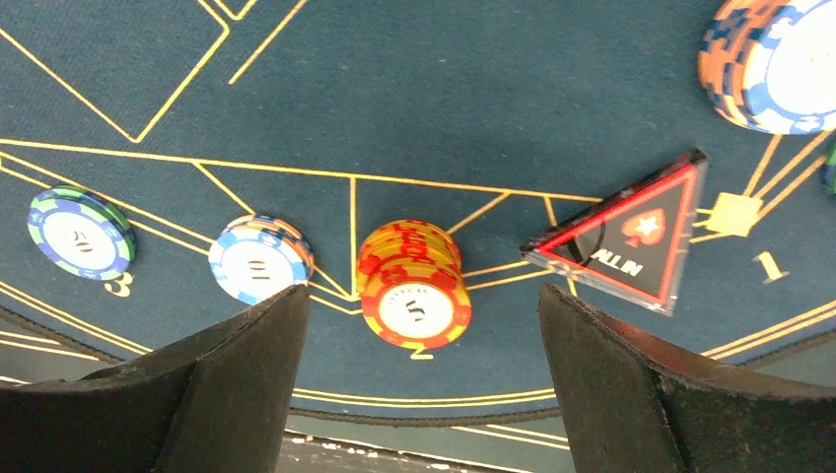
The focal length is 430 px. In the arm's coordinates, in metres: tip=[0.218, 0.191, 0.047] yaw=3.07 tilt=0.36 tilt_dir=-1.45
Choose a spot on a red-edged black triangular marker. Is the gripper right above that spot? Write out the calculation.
Red-edged black triangular marker: pixel (616, 246)
Going straight down, the gripper lands at: (421, 306)
Gap right in the picture ≈ 0.072 m
Gap up in the picture ≈ 0.017 m
Picture right, in the arm's axes = (cos(yaw), sin(yaw)) = (cos(3.07), sin(3.07)) = (-0.997, 0.072)
Picture up, in the arm's axes = (-sin(yaw), cos(yaw)) = (-0.072, -0.997)
Move = gap right × picture right + gap up × picture up = 0.072 × (-0.997, 0.072) + 0.017 × (-0.072, -0.997) = (-0.073, -0.012) m
New position = tip + move = (0.218, 0.191) + (-0.073, -0.012) = (0.145, 0.179) m
Distance to move = √((-0.073)² + (-0.012)²) = 0.074 m
Lined up (within 0.02 m)? 0.074 ≥ 0.02, so no
